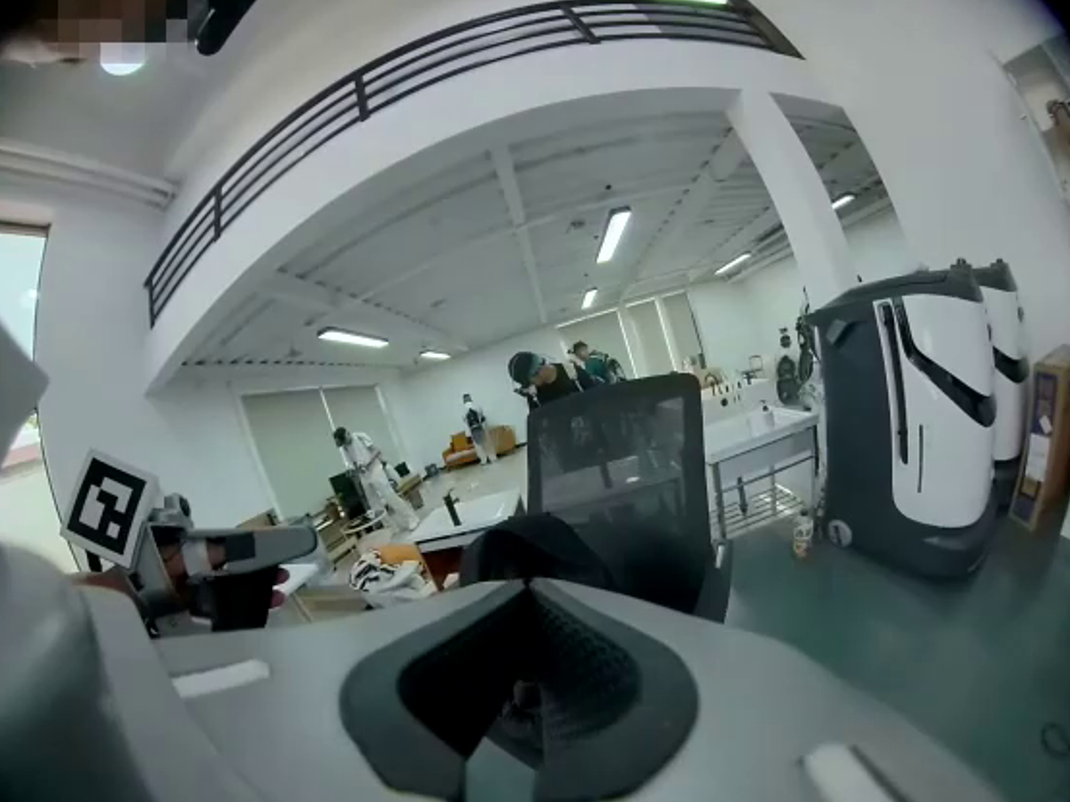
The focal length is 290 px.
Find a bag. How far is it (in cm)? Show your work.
Location: (541, 547)
Edges: (468, 547), (594, 551)
Apparent size = sqrt((594 - 468)^2 + (551 - 547)^2) = 126 px
Actual size: about 20.6 cm
Depth = focal length * actual size / apparent size = 290 * 20.6 / 126 = 47.4 cm
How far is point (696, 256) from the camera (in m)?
4.213
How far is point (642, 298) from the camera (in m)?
5.373
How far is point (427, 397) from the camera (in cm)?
609.0
